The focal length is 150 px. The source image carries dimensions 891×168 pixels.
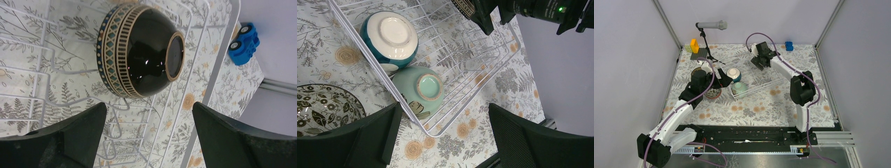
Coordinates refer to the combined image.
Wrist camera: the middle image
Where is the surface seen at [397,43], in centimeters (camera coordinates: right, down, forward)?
(-8.5, -7.5, 26.4)

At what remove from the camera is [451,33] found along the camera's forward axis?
0.463m

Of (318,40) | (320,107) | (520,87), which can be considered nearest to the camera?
(320,107)

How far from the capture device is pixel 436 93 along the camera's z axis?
11.42 inches

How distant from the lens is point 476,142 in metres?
0.436

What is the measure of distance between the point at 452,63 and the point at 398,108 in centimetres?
32.2

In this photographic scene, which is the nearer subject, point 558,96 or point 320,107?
point 320,107

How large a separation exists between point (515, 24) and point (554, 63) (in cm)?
26.2

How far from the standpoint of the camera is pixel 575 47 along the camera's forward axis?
62.6 cm

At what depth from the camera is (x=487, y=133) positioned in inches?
18.32

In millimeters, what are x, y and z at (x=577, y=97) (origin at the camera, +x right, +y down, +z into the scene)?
(576, 52, 653)

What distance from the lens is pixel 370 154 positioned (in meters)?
0.089

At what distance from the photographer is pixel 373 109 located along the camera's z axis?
30.2cm

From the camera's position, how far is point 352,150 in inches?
2.84

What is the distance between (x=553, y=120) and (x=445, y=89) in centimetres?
64.9

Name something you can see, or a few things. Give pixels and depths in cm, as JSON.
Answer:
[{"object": "dark floral bowl", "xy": [325, 108], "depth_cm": 23.8}, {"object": "pale green bowl", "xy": [425, 87], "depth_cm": 28.0}]

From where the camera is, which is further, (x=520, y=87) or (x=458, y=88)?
(x=520, y=87)

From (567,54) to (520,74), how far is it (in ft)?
0.750
